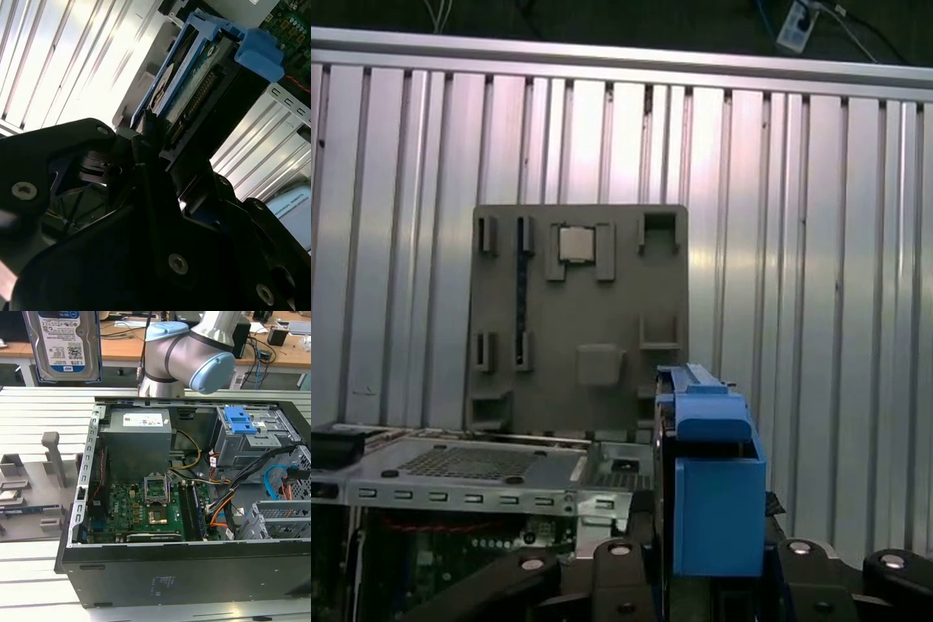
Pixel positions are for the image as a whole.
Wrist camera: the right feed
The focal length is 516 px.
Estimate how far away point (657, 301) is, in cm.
49.7
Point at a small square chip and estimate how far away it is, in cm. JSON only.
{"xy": [575, 243], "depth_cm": 48.9}
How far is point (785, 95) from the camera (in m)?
0.52
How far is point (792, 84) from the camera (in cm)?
52.1
